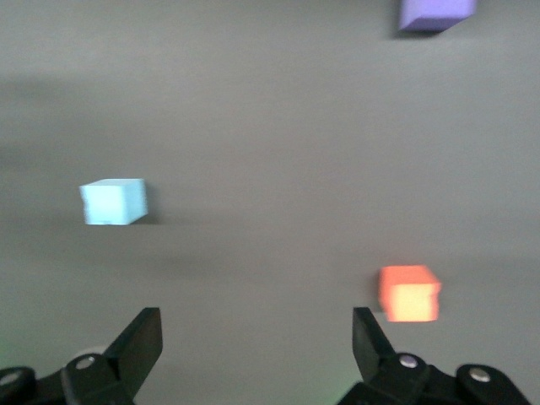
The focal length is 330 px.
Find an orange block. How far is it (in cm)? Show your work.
Location: (409, 293)
Edges: (409, 265), (409, 321)
Apparent size = 321 - 265 = 56 px
True size ≈ 8.8 cm
Depth = focal length × true size / apparent size = 330 × 8.8 / 56 = 51.9 cm
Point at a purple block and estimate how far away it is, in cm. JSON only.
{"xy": [434, 13], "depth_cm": 39.3}
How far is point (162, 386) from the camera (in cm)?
62.8
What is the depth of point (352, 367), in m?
0.59
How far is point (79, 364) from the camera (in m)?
0.10
